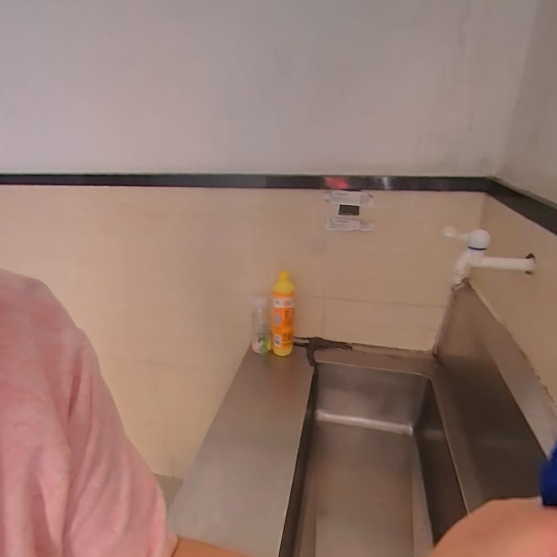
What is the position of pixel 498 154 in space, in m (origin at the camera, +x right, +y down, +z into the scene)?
(0.527, -0.296, 0.835)

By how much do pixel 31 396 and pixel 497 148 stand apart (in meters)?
0.983

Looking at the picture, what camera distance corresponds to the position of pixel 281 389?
881 mm

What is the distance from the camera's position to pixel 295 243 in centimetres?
96.3

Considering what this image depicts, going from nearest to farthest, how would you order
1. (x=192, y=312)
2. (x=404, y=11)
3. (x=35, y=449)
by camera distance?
(x=35, y=449) < (x=404, y=11) < (x=192, y=312)

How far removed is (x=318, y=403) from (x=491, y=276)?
1.977 feet

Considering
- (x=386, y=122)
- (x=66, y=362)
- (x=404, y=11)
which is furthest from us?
(x=386, y=122)

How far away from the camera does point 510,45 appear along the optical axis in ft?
2.157

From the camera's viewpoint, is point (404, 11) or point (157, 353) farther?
point (157, 353)

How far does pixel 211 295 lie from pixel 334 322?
15.17 inches

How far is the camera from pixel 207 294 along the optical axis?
42.41 inches

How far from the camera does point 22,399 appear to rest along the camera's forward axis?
7.52 inches

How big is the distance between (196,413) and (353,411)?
1.666ft

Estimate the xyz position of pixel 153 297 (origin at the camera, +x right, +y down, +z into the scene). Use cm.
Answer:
(-39.9, 6.1, 111.4)

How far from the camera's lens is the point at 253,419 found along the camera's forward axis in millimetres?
798

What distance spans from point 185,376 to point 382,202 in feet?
2.665

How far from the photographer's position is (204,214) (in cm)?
96.3

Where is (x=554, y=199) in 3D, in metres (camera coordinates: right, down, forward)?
(0.433, -0.125, 0.547)

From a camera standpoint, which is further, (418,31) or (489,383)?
(489,383)

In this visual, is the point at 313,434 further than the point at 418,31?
Yes

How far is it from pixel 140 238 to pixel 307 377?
0.631 m

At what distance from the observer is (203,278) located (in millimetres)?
1066

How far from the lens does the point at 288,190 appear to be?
87.3 centimetres
